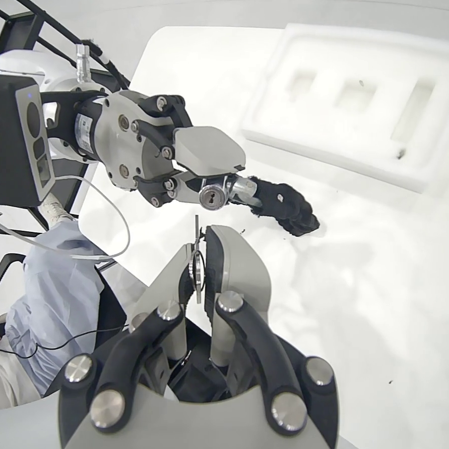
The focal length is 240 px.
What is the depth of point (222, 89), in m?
0.507
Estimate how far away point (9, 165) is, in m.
0.131
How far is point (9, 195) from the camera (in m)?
0.142
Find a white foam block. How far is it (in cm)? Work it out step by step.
Pixel: (371, 103)
Edges: (340, 166), (382, 31)
Size in the image = √((382 − 340)² + (166 − 31)²) = 141 px
Physical size ≈ 21.8 cm
Distance = focal length × physical size ÷ size in the image = 240 × 21.8 ÷ 141 = 37.1 cm
